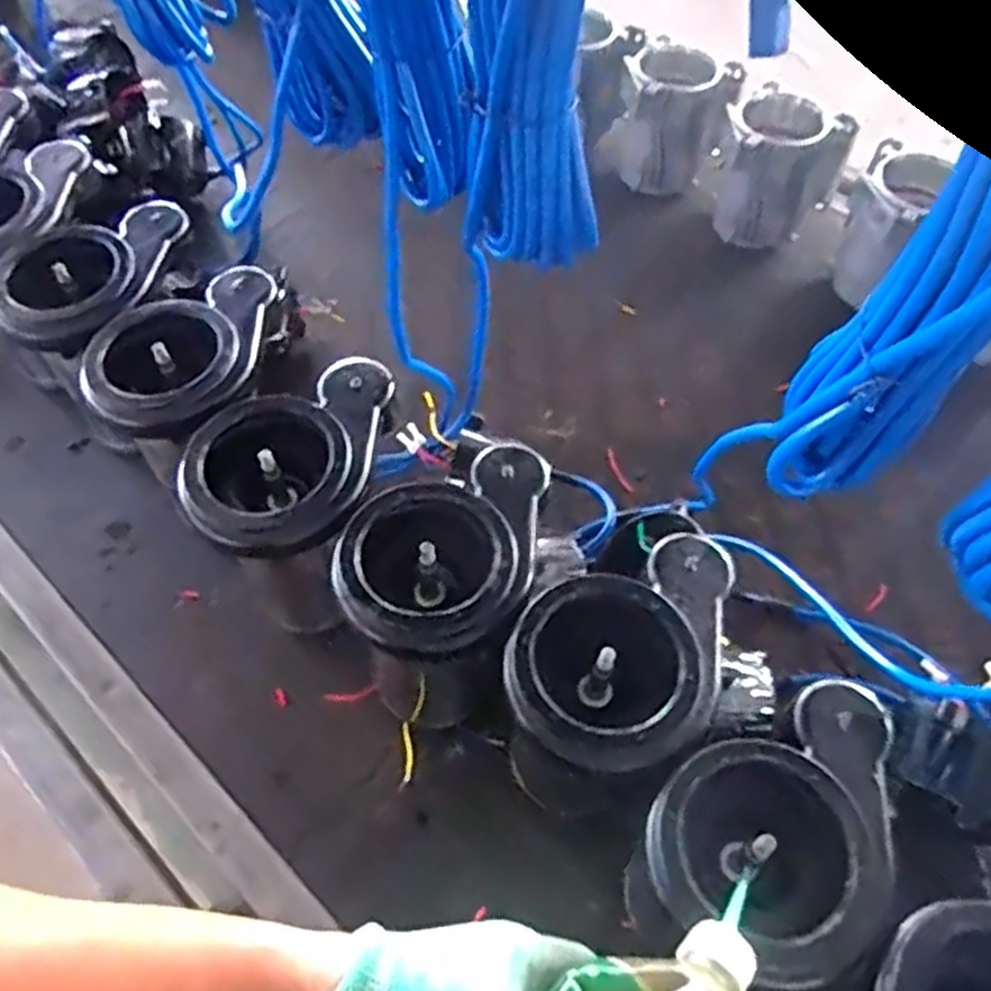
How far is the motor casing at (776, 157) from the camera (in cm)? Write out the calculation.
Opposite edges: (803, 96), (739, 248)
Physical size ≈ 17.9 cm
Size in the image = √((803 − 739)² + (248 − 96)²) = 165 px
Focal length ≈ 840 px
Distance = focal length × physical size / size in the image = 840 × 17.9 / 165 = 91.1 cm
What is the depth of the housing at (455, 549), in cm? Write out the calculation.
Opposite edges: (333, 549), (536, 549)
Physical size ≈ 13.4 cm
Size in the image = 536 − 333 = 203 px
Distance = focal length × physical size / size in the image = 840 × 13.4 / 203 = 55.4 cm
